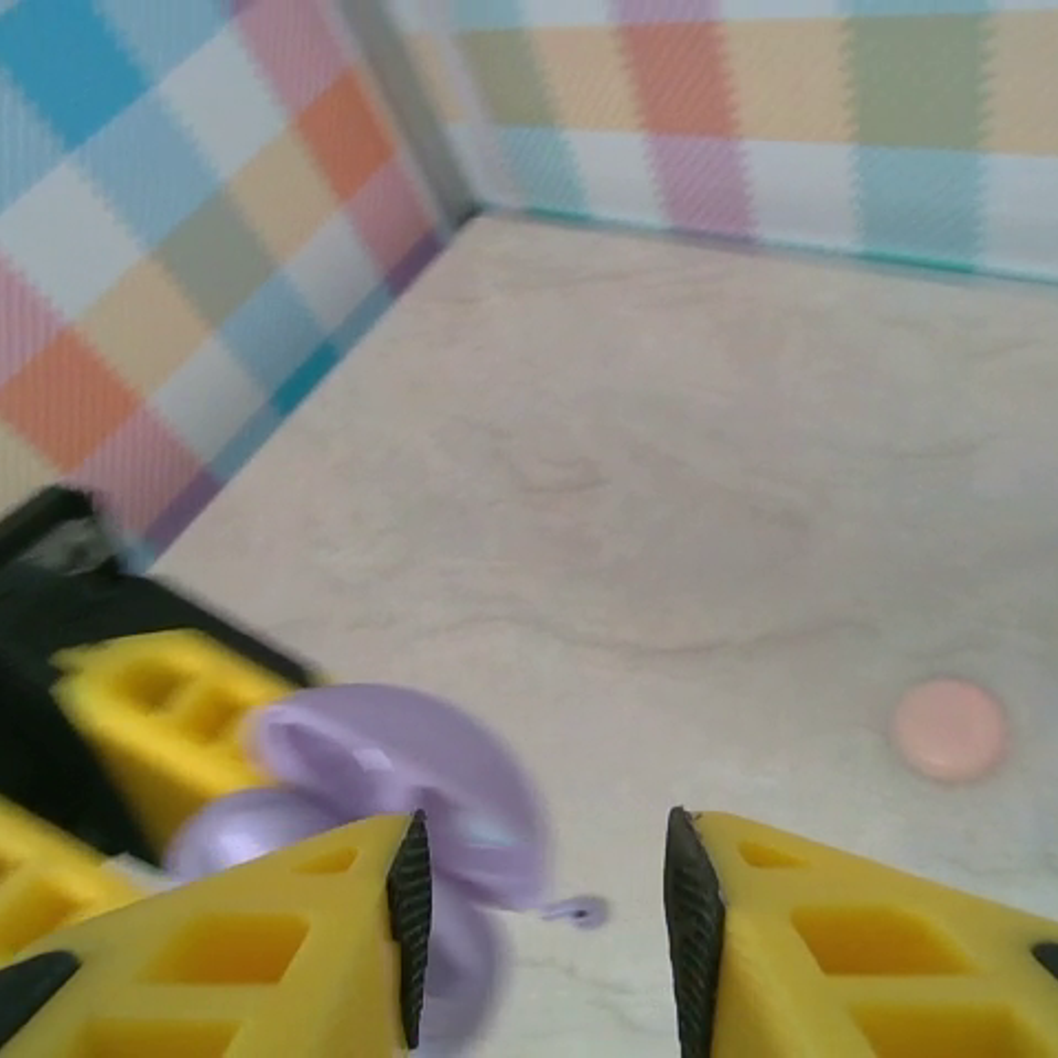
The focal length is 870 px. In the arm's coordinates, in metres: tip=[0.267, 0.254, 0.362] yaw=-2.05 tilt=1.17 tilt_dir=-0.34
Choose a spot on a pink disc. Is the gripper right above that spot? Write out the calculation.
Pink disc: at (951, 726)
Going straight down, the gripper lands: below the picture
Error right in the picture ≈ 0.096 m
Error up in the picture ≈ 0.156 m
Picture right, in the arm's axes = (cos(yaw), sin(yaw)) = (cos(-2.05), sin(-2.05)) = (-0.461, -0.887)
Picture up, in the arm's axes = (-sin(yaw), cos(yaw)) = (0.887, -0.461)
Move = error right × picture right + error up × picture up = 0.096 × (-0.461, -0.887) + 0.156 × (0.887, -0.461) = (0.094, -0.157) m
New position = tip + move = (0.267, 0.254) + (0.094, -0.157) = (0.361, 0.097) m
Length of the move = √(0.094² + (-0.157)²) = 0.183 m
Lined up (within 0.02 m)? 0.183 ≥ 0.02, so no
